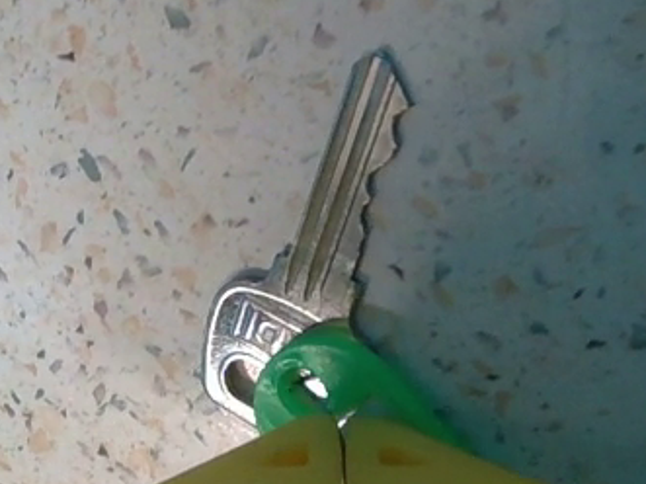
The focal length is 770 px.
Is the spot at pixel (x=209, y=344) out past 8 in from the camera? Reply YES or NO.
NO
Is there a green tag in view? Reply YES or NO.
YES
